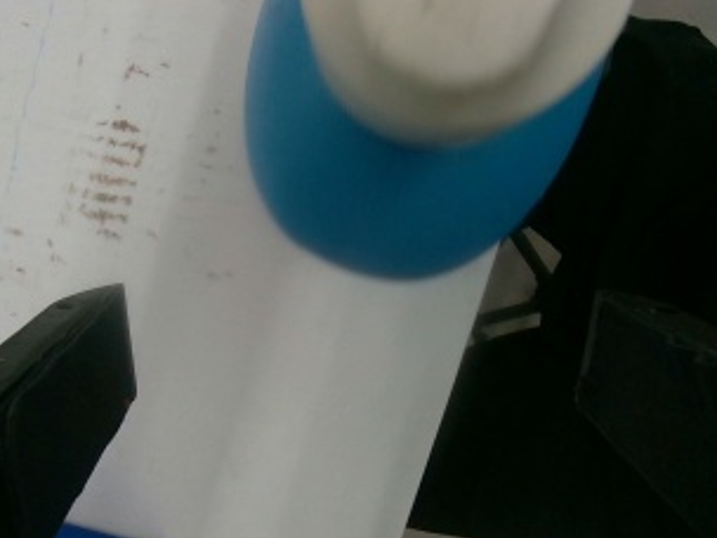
camera-nearest of the spot at column 76, row 414 and the spot at column 116, row 458 ... the spot at column 76, row 414
the spot at column 265, row 284 depth (from camera) ... 31.2 cm
depth to the spot at column 126, row 213 ... 30.1 cm
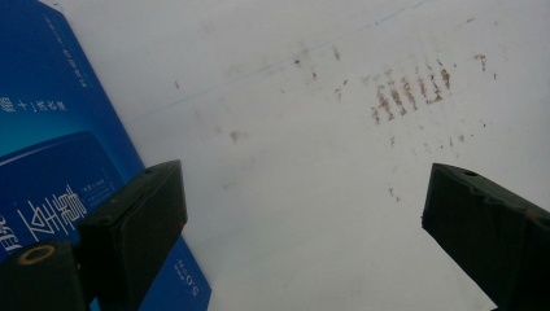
camera-nearest of the spot at column 513, row 166 and the spot at column 436, row 215 ... the spot at column 436, row 215
the spot at column 236, row 139 depth (from camera) ... 22.7 cm
depth to the spot at column 414, row 84 ... 23.1 cm
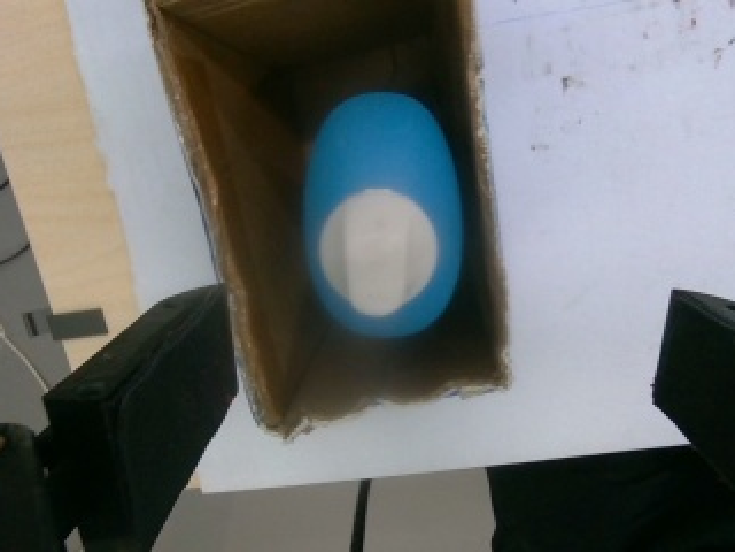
camera-nearest of the spot at column 329, row 479 and the spot at column 513, row 235 ... the spot at column 513, row 235
the spot at column 694, row 33 depth (from camera) ... 28.5 cm
depth to the spot at column 524, row 31 ... 29.5 cm
